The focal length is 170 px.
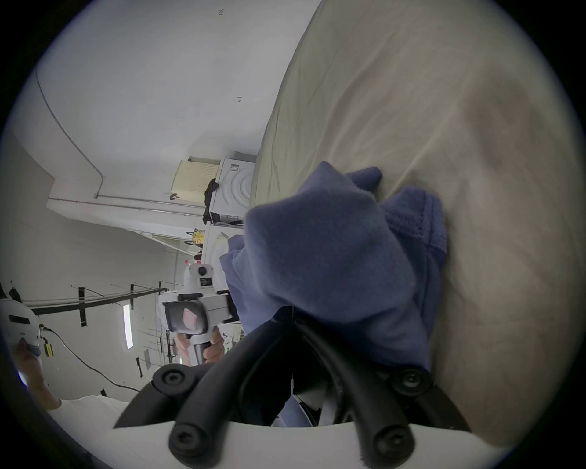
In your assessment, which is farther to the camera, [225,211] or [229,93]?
[225,211]

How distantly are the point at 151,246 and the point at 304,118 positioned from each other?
6.436 m

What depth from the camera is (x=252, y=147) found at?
1475 millimetres

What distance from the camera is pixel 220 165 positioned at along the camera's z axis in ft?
4.630

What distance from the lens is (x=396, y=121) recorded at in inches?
2.59

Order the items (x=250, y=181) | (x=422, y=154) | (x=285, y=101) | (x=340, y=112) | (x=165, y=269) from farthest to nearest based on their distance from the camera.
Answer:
1. (x=165, y=269)
2. (x=250, y=181)
3. (x=285, y=101)
4. (x=340, y=112)
5. (x=422, y=154)

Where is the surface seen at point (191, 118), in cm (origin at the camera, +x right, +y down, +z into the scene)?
(-83.8, -96.3, 106.0)

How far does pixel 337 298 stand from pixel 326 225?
0.104 feet

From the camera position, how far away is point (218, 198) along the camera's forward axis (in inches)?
52.53

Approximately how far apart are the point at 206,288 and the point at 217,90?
4.203 ft

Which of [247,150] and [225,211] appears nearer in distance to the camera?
[225,211]

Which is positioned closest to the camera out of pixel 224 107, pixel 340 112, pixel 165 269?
pixel 340 112

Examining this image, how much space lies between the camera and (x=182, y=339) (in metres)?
0.232

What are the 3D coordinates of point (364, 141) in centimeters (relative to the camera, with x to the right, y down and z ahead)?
(4.4, -5.8, 9.2)

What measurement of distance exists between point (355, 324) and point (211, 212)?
142.6 centimetres

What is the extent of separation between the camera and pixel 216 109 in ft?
3.323

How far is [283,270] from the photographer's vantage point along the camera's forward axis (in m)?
0.075

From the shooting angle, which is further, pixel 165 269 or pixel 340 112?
pixel 165 269

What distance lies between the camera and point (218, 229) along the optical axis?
1287 mm

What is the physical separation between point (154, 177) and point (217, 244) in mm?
1814

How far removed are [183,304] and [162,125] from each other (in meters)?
1.733

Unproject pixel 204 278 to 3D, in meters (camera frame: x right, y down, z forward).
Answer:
(-0.162, 0.080, 0.284)

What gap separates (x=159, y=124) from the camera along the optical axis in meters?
1.042
